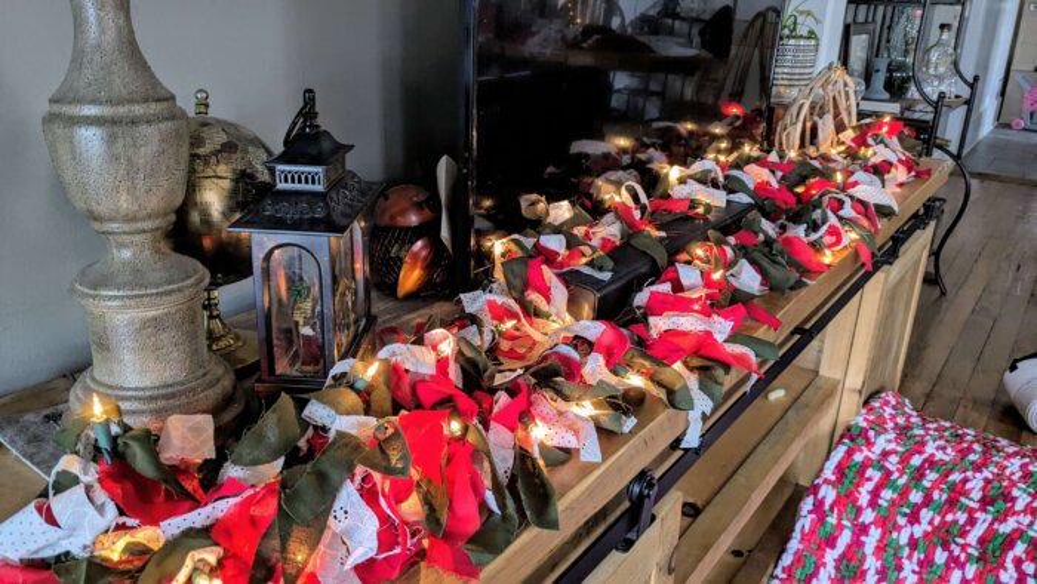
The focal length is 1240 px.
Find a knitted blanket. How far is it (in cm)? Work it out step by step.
Pixel: (917, 506)
Edges: (799, 515), (1036, 497)
Size in pixels = sqrt((1036 - 799)**2 + (515 - 497)**2) = 238 px
Actual size ~ 40.2 cm
Distance = focal length * actual size / size in pixels = 1240 * 40.2 / 238 = 209.4 cm
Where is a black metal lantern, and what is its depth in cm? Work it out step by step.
Pixel: (308, 258)
Edges: (302, 389), (311, 89)
Size in pixels = sqrt((311 - 302)**2 + (389 - 89)**2) = 300 px
Actual size ~ 30.5 cm
Distance = focal length * actual size / size in pixels = 1240 * 30.5 / 300 = 126.1 cm
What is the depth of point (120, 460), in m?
1.05
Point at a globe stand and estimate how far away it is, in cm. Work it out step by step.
Pixel: (230, 338)
Edges: (205, 294), (251, 374)
Size in pixels = sqrt((251 - 205)**2 + (374 - 294)**2) = 92 px
Actual size ~ 10.8 cm
Distance = focal length * actual size / size in pixels = 1240 * 10.8 / 92 = 145.6 cm
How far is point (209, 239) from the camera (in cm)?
136.3
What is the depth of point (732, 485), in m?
1.89
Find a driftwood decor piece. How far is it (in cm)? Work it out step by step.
Pixel: (819, 111)
Edges: (787, 148), (849, 76)
Size in pixels = sqrt((849 - 787)**2 + (148 - 76)**2) = 95 px
Actual size ~ 19.1 cm
Distance = focal length * actual size / size in pixels = 1240 * 19.1 / 95 = 249.3 cm
